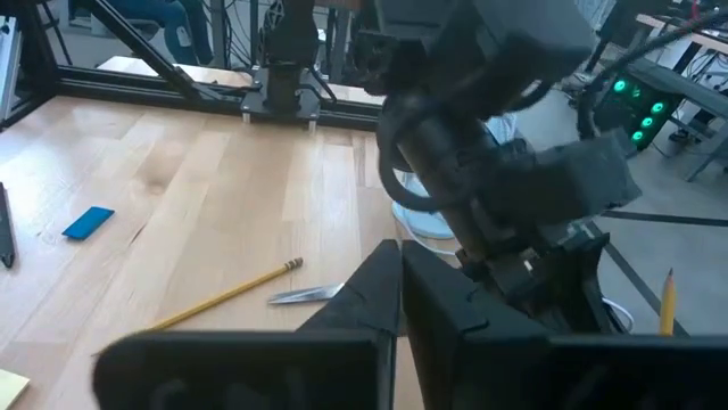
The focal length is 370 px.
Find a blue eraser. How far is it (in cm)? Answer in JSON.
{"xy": [87, 223], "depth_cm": 37.7}
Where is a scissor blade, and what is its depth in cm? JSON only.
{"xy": [316, 294], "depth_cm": 35.8}
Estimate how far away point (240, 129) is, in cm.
58.1
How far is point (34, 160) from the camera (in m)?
0.448
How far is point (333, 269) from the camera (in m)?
0.388
